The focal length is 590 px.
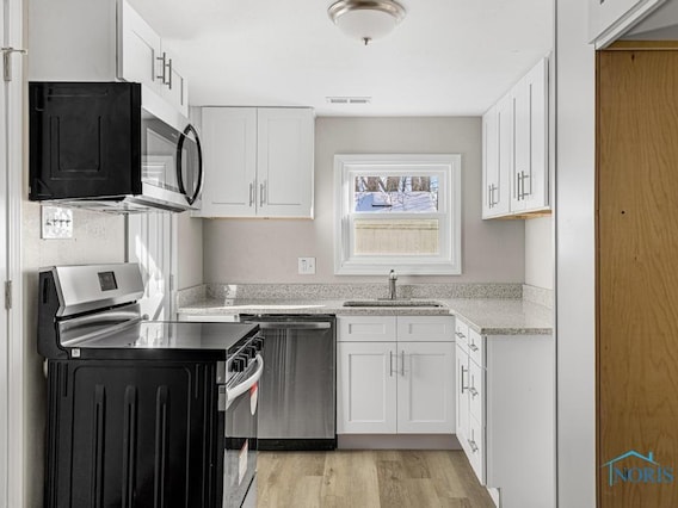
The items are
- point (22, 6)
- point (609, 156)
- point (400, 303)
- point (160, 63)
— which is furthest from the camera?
point (400, 303)

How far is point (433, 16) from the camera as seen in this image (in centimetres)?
241

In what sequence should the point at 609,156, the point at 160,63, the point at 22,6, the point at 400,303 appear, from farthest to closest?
the point at 400,303 > the point at 160,63 > the point at 22,6 > the point at 609,156

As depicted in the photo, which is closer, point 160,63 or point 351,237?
point 160,63

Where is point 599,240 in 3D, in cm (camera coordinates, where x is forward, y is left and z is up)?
(103, -46, 2)

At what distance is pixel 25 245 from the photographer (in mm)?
1995

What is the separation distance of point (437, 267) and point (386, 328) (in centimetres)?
83

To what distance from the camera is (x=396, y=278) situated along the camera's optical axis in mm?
4268

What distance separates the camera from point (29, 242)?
6.60ft

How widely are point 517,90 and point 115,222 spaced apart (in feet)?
7.38

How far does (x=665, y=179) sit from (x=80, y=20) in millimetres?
1928

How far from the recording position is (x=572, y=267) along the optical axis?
3.82 ft

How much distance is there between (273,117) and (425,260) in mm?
1498

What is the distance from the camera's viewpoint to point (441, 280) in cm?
431

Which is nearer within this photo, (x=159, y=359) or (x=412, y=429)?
(x=159, y=359)

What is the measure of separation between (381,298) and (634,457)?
3.27 m

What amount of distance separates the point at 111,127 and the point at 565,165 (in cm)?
150

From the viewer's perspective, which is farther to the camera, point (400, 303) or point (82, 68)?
point (400, 303)

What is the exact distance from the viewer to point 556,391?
127 cm

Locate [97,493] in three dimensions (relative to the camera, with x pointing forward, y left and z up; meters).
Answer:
(2.03, 0.83, -0.82)

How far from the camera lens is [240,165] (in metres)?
4.04

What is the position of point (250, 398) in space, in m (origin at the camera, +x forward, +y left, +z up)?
(2.37, 0.36, -0.58)

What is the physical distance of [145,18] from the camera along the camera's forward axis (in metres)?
2.50
